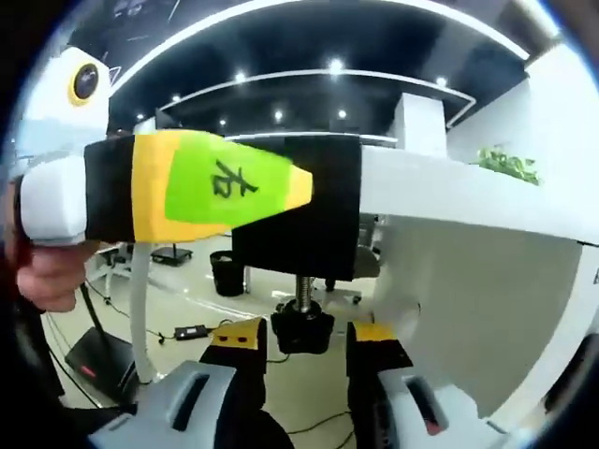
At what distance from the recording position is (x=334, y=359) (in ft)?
2.558

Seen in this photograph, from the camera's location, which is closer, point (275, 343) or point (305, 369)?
point (305, 369)

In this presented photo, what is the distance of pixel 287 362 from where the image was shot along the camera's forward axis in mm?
748

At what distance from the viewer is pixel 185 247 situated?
7.465 ft

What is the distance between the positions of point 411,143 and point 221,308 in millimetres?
3169

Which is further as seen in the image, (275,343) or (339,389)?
(275,343)

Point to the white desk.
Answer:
(449, 192)

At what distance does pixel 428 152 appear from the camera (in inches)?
100.35

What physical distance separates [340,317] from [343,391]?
57.9 centimetres

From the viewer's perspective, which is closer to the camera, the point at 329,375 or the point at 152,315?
the point at 329,375

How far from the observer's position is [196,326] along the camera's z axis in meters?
0.853

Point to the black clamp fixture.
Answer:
(309, 210)

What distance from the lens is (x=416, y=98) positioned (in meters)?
2.422

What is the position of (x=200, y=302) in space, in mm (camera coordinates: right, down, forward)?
(-736, 537, 1135)

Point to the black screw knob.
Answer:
(301,329)

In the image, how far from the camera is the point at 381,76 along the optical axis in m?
2.264

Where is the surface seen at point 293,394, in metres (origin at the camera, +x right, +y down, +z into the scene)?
(-0.058, 0.671, 0.563)

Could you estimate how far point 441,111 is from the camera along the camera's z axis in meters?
2.376

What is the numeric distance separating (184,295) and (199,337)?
0.514 m

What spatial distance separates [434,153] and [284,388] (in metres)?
3.376
